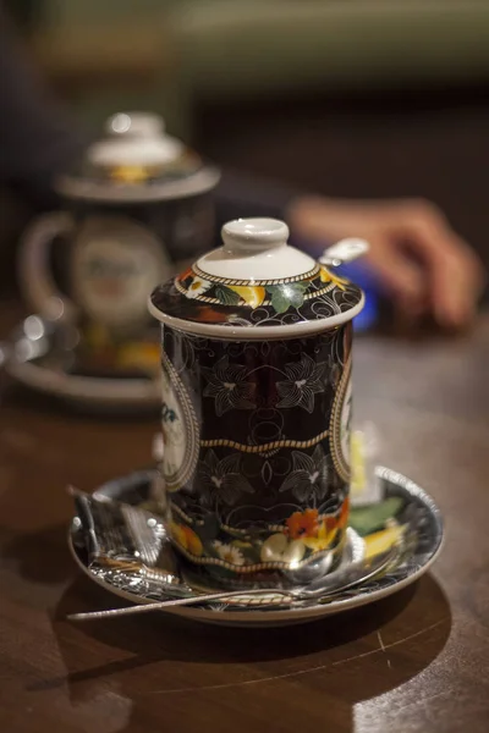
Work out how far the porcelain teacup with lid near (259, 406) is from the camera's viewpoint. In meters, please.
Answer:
0.566 m
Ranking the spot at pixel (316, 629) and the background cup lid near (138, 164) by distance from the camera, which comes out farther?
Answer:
the background cup lid near (138, 164)
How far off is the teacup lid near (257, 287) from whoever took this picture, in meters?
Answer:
0.568 m
